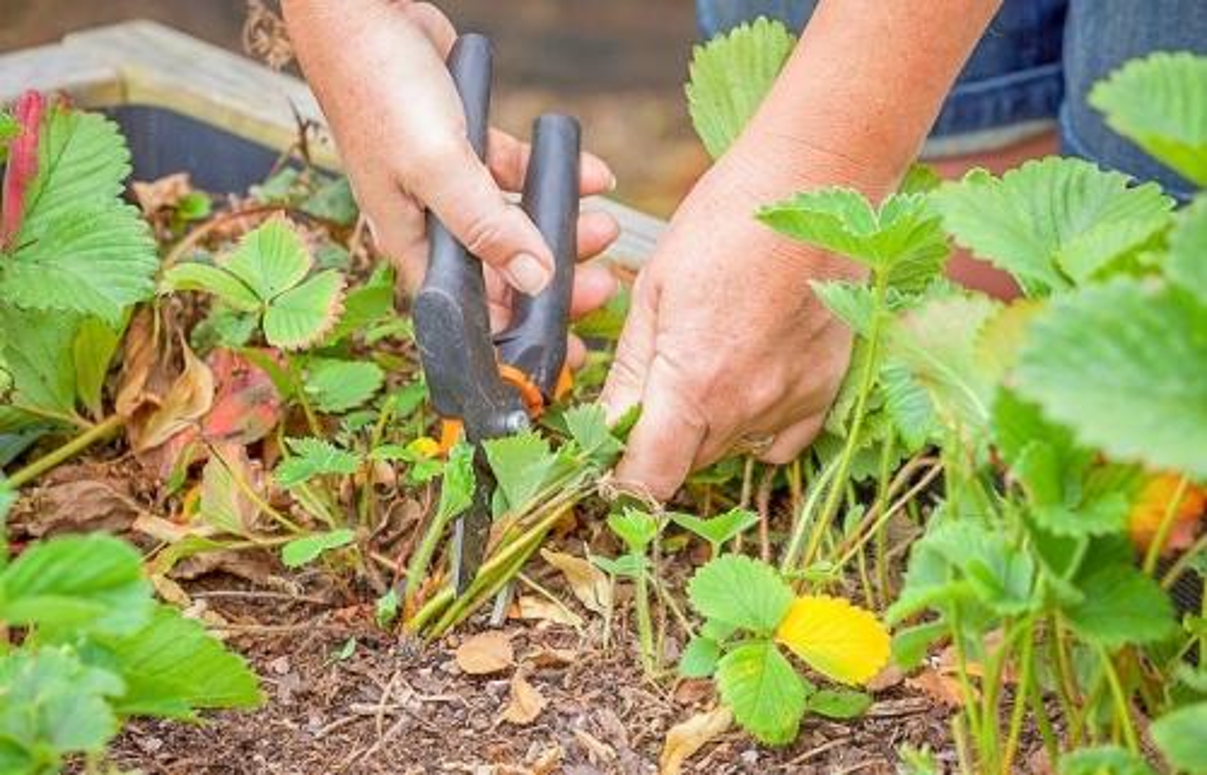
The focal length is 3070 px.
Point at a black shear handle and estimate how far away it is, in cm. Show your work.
Position in the image: (462, 286)
Edge pixels: (467, 35), (467, 435)
Size in pixels = 435 − 35 = 400 px
Actual size ≈ 13.7 cm
Distance from the camera = focal length × actual size ÷ size in pixels = 3070 × 13.7 ÷ 400 = 105.1 cm
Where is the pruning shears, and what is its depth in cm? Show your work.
Position in the image: (462, 315)
Edge pixels: (462, 590), (486, 39)
Size in pixels = √((486 − 462)² + (590 − 39)²) = 552 px
Actual size ≈ 19.4 cm
Distance from the camera = focal length × actual size ÷ size in pixels = 3070 × 19.4 ÷ 552 = 107.9 cm
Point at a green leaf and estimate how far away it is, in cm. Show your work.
Position in the image: (1051, 218)
Edge pixels: (945, 220), (1169, 218)
Size in pixels = √((1169 − 945)² + (220 − 218)²) = 224 px
Actual size ≈ 6.4 cm
Distance from the camera = focal length × actual size ÷ size in pixels = 3070 × 6.4 ÷ 224 = 87.7 cm
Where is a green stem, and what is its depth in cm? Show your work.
Position in the image: (853, 426)
Edge pixels: (812, 563), (884, 278)
Size in pixels = √((884 − 812)² + (563 − 278)²) = 294 px
Actual size ≈ 10.1 cm
Distance from the camera = focal length × actual size ÷ size in pixels = 3070 × 10.1 ÷ 294 = 105.5 cm
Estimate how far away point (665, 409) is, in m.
1.084
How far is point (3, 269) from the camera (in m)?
1.092
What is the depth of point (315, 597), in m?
1.092
